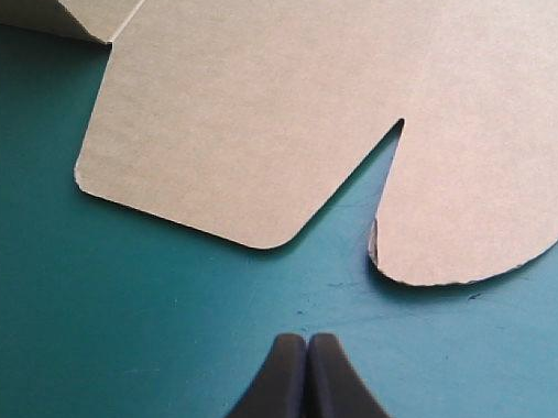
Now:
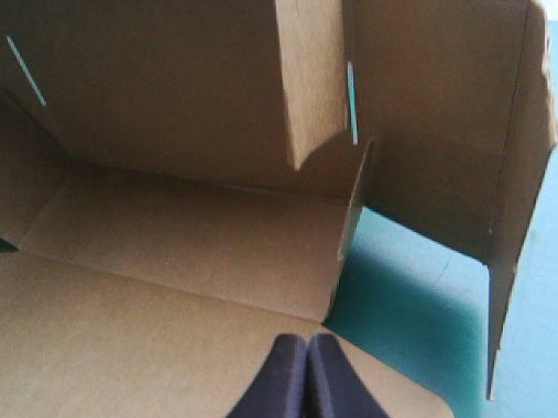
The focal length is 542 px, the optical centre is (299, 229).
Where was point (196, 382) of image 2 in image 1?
[171, 145]
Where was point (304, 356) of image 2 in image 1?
on the gripper
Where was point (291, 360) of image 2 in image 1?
on the gripper
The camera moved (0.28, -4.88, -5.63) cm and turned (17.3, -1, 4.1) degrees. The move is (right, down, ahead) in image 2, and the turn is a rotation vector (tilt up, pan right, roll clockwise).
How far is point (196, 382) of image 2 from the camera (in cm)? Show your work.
Match in image 1: (171, 145)
Lens distortion: small
Corrected for the turn = (171, 145) rotated by (-17.3, 1, -4.1) degrees = (181, 319)
Shift in y = 319 - 382 = -63 px
Pixels from centre = 319 - 229 = 90 px
Depth = (focal length × move down - pixels from centre × move ahead) / shift = (542 × (-4.88) - 90 × (-5.63)) / (-63) = (-2644.96 - (-506.7)) / (-63) = -2138.26 / (-63) = 33.9 cm
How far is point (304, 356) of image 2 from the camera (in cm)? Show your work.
Match in image 1: it moves with the camera, so can't triangulate
Depth by eye ≈ 10.5 cm
